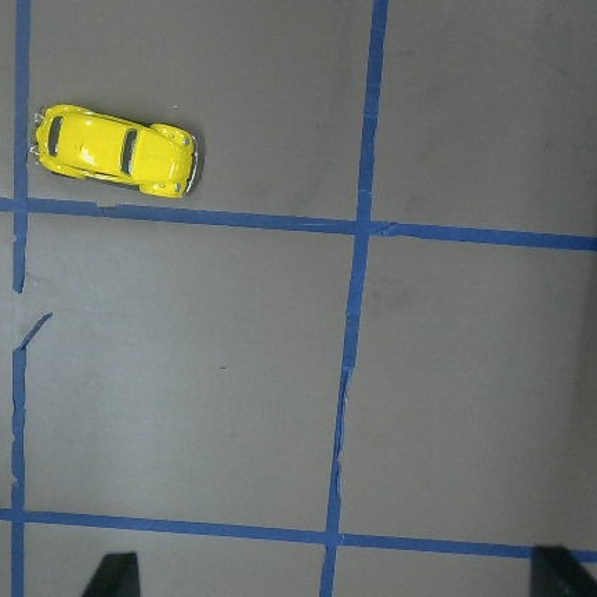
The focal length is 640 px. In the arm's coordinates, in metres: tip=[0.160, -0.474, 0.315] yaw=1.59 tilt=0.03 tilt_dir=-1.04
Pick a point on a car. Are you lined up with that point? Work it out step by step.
Car: at (79, 141)
Spot straight below the gripper: (310, 364)
Gap right in the picture ~ -0.151 m
Gap up in the picture ~ 0.156 m
Picture right, in the arm's axes = (cos(yaw), sin(yaw)) = (cos(1.59), sin(1.59)) = (-0.019, 1.000)
Picture up, in the arm's axes = (-sin(yaw), cos(yaw)) = (-1.000, -0.019)
Move = gap right * picture right + gap up * picture up = -0.151 * (-0.019, 1.000) + 0.156 * (-1.000, -0.019) = (-0.153, -0.154) m
New position = tip + move = (0.160, -0.474) + (-0.153, -0.154) = (0.007, -0.628) m
Length of the move = sqrt((-0.153)**2 + (-0.154)**2) = 0.217 m
Lined up (within 0.02 m)? 0.217 >= 0.02, so no
